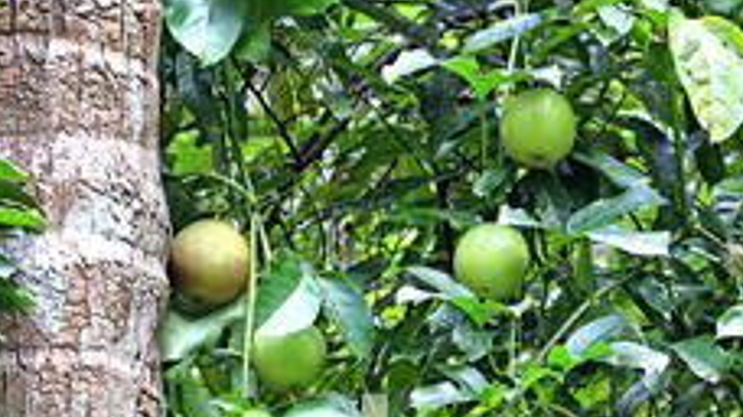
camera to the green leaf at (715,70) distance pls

Approx. 1.97 m.

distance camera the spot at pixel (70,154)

Approx. 1.94 m.

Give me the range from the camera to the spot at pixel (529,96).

Approx. 2.02 m.

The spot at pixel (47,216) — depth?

Approx. 1.92 m.

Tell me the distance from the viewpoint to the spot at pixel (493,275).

Approx. 1.99 m.

